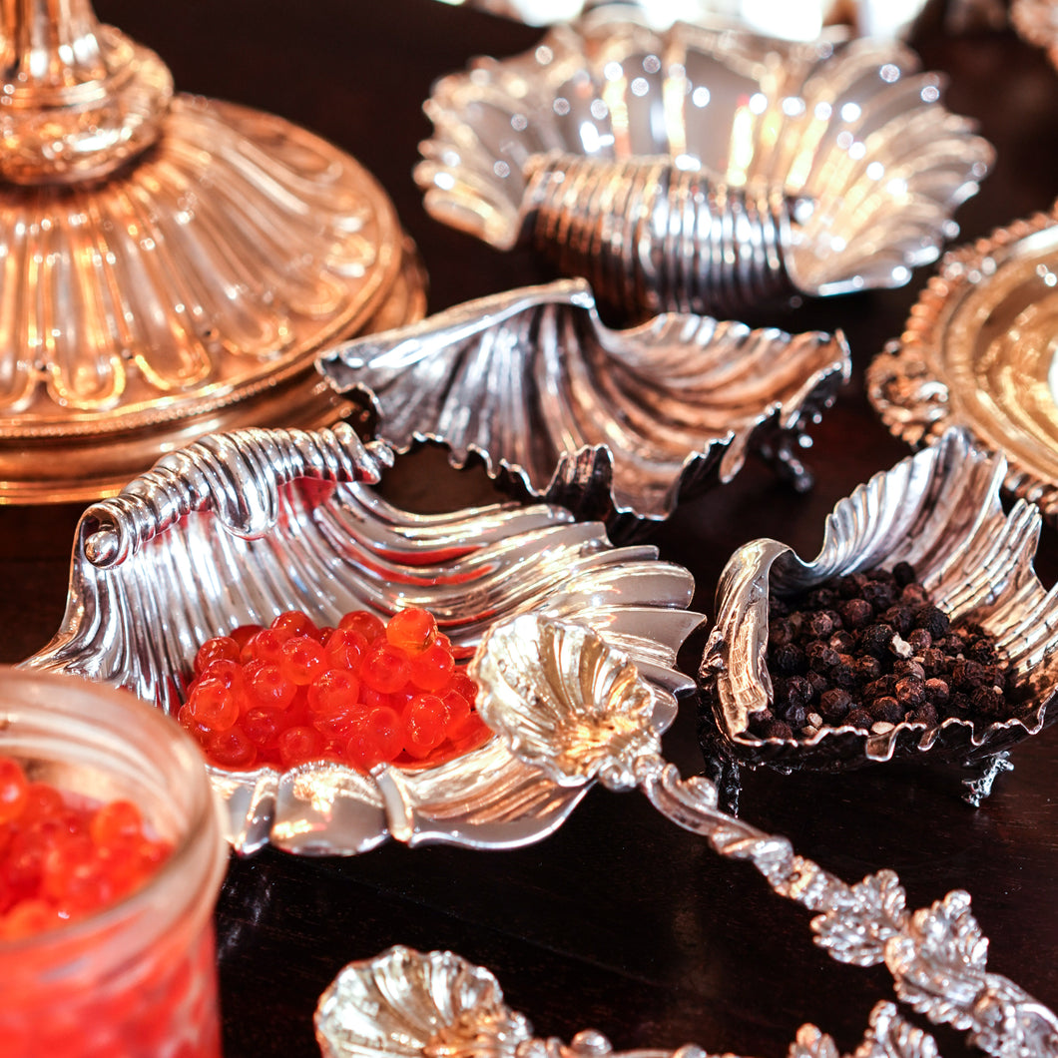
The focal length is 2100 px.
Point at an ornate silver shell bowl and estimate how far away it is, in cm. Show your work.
Position in the image: (330, 567)
Opposite edges: (76, 557), (690, 689)
Apparent size = √((690 − 76)² + (689 − 557)²) = 628 px
True size ≈ 9.0 cm
Depth = focal length × true size / apparent size = 2100 × 9.0 / 628 = 30.1 cm
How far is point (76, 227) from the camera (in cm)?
34.8
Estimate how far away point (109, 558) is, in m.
0.287
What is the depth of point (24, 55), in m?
0.345
